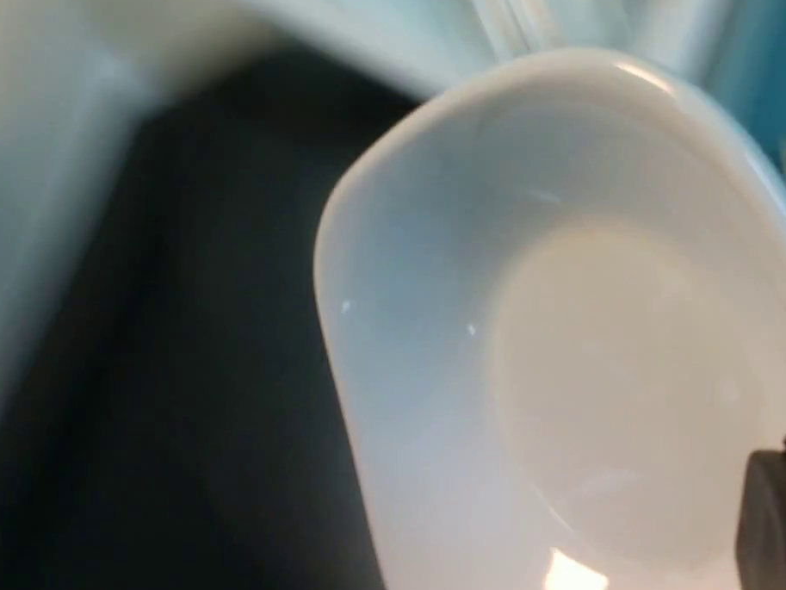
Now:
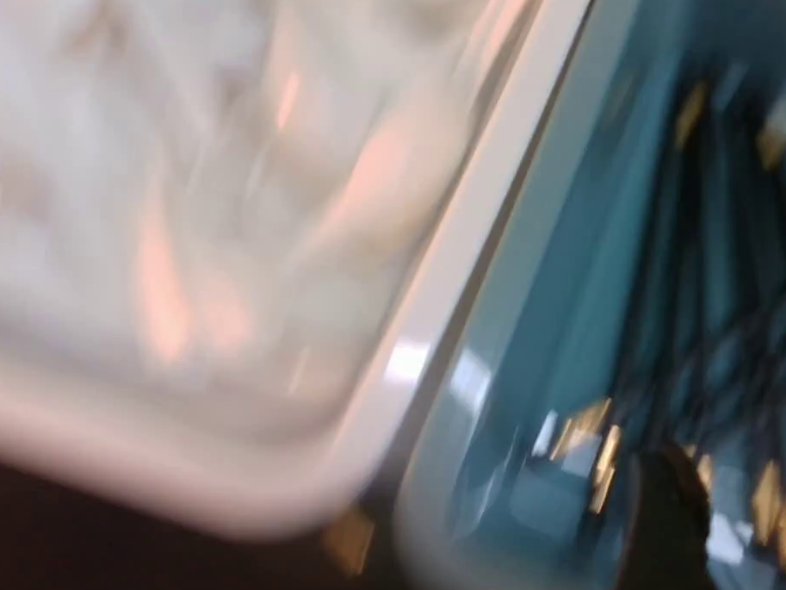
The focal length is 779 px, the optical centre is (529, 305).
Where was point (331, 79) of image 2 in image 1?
out of view
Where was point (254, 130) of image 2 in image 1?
out of view
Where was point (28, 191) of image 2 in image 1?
out of view
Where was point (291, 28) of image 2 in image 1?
out of view
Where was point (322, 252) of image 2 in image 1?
out of view
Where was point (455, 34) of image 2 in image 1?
out of view
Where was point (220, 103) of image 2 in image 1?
out of view
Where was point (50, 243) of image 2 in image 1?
out of view
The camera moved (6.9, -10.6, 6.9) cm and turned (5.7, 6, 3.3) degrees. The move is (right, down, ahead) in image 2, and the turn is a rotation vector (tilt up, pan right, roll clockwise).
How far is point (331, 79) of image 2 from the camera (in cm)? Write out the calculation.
In image 1: out of view, so can't triangulate
Depth ≈ 30.1 cm
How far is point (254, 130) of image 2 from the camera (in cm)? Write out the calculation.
In image 1: out of view, so can't triangulate
Depth ≈ 29.2 cm
